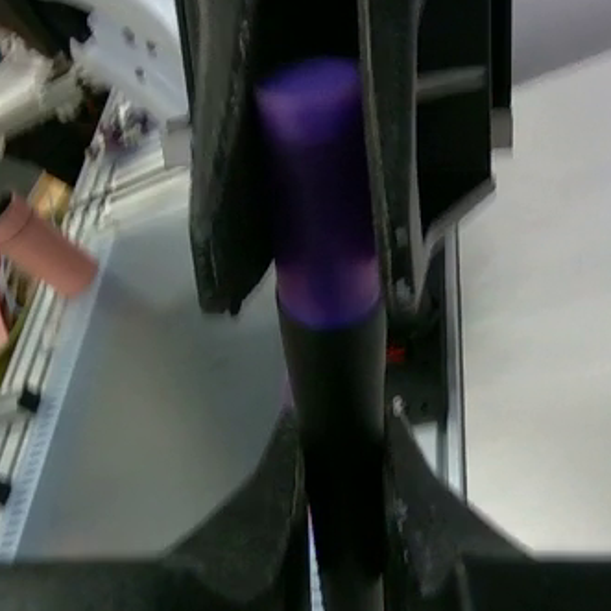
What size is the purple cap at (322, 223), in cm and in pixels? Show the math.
Real span ≈ 3.4 cm
Edge pixels: (305, 62), (334, 326)
Span in the image = √((334 − 305)² + (326 − 62)²) = 266 px
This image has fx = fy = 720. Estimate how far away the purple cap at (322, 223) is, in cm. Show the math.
Distance from the camera = focal length × real span / span in the image = 720 × 3.4 / 266 = 9.2 cm
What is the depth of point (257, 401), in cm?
66.0
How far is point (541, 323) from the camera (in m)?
0.558
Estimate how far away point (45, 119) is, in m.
1.365
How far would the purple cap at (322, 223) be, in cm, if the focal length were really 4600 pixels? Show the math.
Distance from the camera = focal length × real span / span in the image = 4600 × 3.4 / 266 = 58.8 cm
